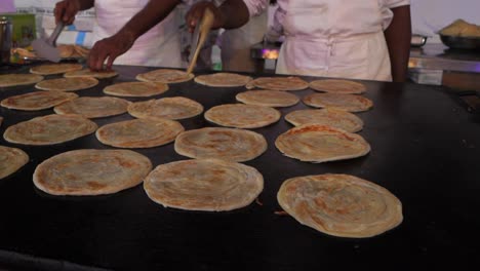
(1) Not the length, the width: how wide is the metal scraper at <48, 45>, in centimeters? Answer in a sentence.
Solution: The span of the metal scraper at <48, 45> from edge to edge is 8.8 cm.
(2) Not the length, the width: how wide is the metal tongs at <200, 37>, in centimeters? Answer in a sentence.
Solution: The span of the metal tongs at <200, 37> from edge to edge is 4.1 cm.
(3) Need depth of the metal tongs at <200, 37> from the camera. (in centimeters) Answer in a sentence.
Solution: The distance between the lens and the metal tongs at <200, 37> is 203.3 cm.
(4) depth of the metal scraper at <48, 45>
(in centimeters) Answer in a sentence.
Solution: The metal scraper at <48, 45> appears at a camera distance of 224.6 cm.
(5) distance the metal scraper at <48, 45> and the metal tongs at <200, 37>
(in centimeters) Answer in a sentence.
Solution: The metal tongs at <200, 37> lies at a distance from the metal scraper at <48, 45> of about 58.3 cm.
